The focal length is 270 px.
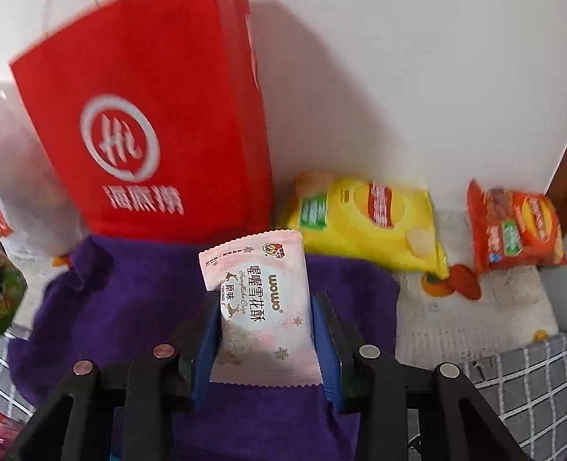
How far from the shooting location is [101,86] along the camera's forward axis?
154 mm

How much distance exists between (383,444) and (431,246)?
0.26m

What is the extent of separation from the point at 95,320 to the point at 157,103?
22.8cm

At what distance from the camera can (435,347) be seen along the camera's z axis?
20.9 centimetres

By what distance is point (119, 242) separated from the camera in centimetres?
27.4

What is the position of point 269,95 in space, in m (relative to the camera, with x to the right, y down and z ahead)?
(-0.013, -0.143, 0.268)

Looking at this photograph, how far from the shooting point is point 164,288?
0.26 m

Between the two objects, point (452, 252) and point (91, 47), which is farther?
point (452, 252)

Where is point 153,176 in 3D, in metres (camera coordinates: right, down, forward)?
(-0.112, -0.047, 0.216)

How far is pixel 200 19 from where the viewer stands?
119 millimetres

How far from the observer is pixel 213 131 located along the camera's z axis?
17.9cm

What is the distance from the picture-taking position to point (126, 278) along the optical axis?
0.27 metres

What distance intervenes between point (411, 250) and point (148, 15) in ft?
0.97

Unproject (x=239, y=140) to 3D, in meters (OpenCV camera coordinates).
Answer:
(-0.030, -0.062, 0.182)

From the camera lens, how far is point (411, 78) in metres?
0.23

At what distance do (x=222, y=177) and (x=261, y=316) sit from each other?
0.430 feet

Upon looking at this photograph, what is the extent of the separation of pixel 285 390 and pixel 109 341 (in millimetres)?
178

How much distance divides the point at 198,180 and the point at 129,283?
0.15 meters

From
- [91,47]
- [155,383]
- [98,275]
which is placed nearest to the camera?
[155,383]

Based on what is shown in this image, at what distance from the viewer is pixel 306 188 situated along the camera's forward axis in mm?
301

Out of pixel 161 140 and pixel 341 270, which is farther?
pixel 341 270

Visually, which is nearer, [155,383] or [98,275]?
[155,383]

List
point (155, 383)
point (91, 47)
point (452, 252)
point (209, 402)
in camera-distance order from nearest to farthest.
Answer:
point (155, 383)
point (91, 47)
point (209, 402)
point (452, 252)
